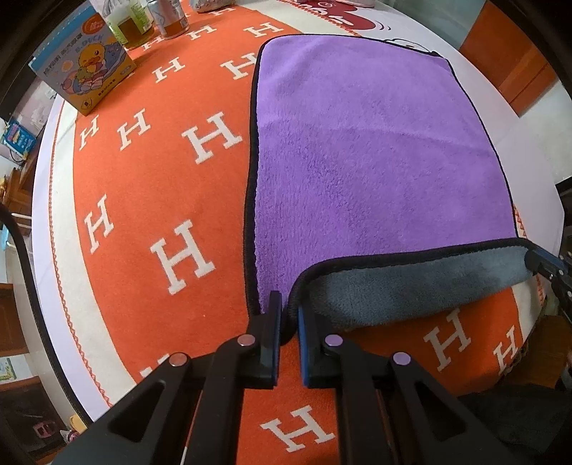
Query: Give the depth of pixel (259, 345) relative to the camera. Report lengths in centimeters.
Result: It's 7.7 centimeters away.
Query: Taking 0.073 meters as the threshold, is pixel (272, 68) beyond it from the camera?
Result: Yes.
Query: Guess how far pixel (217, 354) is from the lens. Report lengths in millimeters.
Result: That's 68 millimeters.
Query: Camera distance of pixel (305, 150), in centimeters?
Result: Somewhere near 16.1 centimeters.
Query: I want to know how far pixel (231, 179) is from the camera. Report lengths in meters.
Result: I'd estimate 0.167 meters.
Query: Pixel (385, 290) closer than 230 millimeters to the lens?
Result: Yes.
